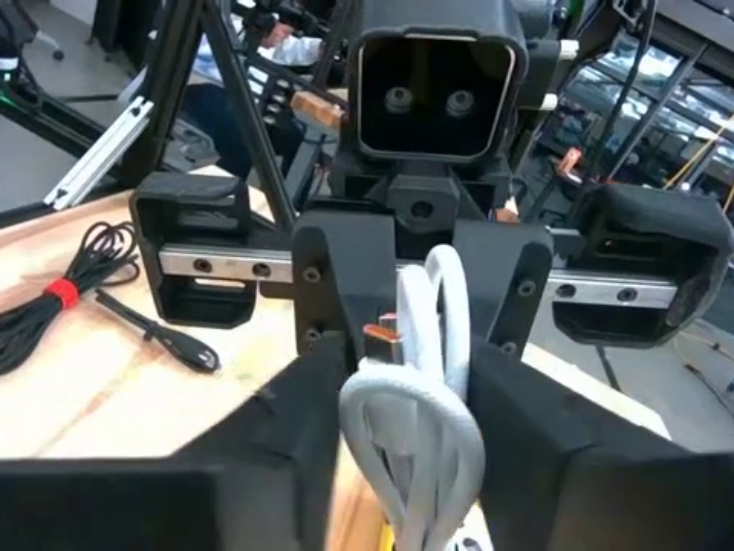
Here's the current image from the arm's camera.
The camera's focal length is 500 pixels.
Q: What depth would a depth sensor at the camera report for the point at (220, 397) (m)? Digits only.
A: 0.382
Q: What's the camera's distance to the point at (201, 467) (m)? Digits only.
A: 0.035
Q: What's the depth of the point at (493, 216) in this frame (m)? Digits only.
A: 0.173
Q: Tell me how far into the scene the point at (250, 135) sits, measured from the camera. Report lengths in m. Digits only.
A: 0.526
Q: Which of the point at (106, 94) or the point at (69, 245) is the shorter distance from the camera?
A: point at (69, 245)
